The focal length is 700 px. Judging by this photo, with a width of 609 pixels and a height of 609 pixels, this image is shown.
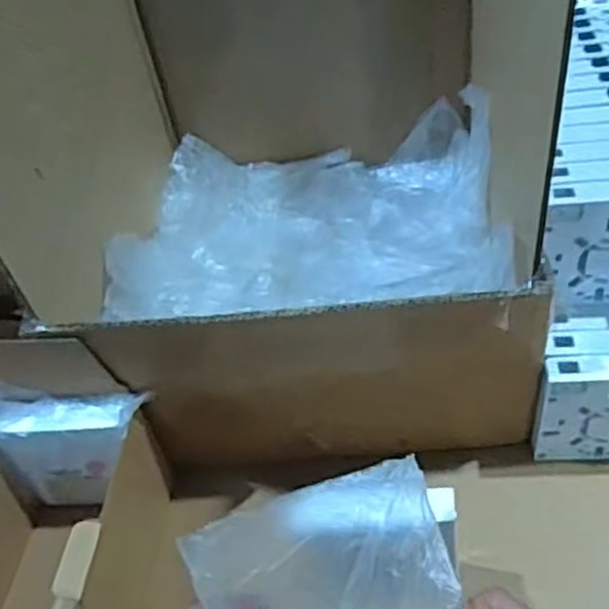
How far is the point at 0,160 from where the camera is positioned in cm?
38.5

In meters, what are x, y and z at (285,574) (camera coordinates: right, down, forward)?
(-0.008, 0.128, 0.339)

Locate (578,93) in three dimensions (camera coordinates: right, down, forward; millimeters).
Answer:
(195, -150, 479)

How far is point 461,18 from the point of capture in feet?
1.882

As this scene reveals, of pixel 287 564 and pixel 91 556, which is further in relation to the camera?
pixel 91 556

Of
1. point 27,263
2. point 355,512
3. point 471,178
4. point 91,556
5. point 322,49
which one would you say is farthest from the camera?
point 322,49

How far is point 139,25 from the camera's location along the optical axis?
0.569 meters

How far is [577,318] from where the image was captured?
0.449m

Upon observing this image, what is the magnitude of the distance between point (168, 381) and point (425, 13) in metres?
0.370

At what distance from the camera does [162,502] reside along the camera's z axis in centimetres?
48.1

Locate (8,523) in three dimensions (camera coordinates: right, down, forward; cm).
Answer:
(-18.5, 13.8, 46.3)

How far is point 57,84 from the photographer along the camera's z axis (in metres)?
0.443

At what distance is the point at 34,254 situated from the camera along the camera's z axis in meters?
0.418

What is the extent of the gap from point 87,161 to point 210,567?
0.919 ft

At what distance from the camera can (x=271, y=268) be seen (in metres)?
0.530

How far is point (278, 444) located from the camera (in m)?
0.492

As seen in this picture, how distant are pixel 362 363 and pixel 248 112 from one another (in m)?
0.297

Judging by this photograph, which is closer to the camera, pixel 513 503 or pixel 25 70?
pixel 25 70

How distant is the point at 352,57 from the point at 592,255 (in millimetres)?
286

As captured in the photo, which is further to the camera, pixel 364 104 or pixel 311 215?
pixel 364 104

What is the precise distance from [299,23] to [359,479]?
39.8 centimetres

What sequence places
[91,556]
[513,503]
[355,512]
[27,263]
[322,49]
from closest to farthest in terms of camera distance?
[355,512] → [91,556] → [27,263] → [513,503] → [322,49]

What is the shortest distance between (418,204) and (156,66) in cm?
24.8
